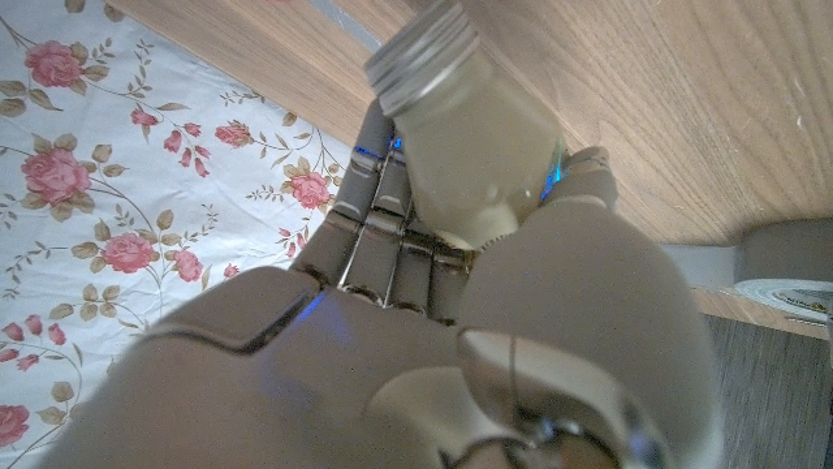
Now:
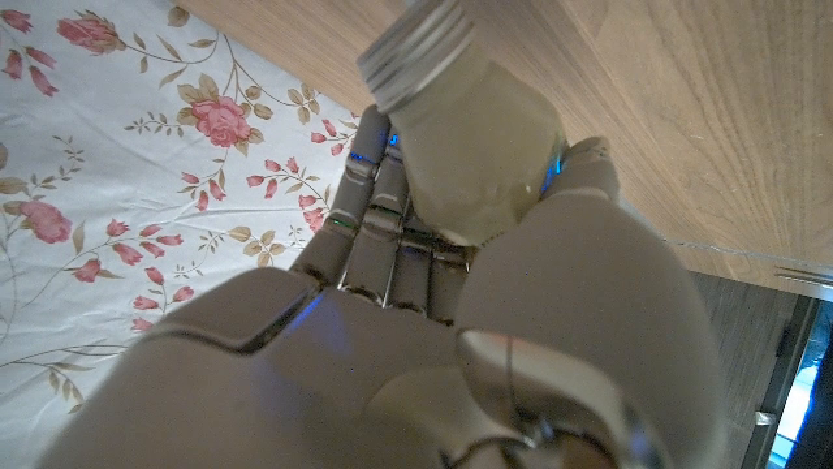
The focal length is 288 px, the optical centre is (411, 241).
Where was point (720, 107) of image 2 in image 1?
[686, 190]
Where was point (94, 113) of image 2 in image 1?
[230, 188]
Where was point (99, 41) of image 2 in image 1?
[240, 139]
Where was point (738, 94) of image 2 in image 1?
[695, 183]
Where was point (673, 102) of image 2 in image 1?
[654, 185]
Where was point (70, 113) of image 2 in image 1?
[216, 189]
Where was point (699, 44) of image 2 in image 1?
[660, 157]
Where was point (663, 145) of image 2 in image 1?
[654, 211]
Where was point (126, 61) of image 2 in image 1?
[254, 152]
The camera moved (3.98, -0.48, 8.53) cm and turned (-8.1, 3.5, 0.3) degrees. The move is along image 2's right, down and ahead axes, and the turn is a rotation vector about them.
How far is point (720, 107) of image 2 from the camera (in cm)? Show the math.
Same point in image 1: (686, 190)
Lens distortion: small, but non-square pixels can throw off triangulation
Depth ≈ 17.5 cm
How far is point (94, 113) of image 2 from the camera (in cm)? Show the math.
Same point in image 1: (230, 188)
Lens distortion: small, but non-square pixels can throw off triangulation
Depth ≈ 29.0 cm
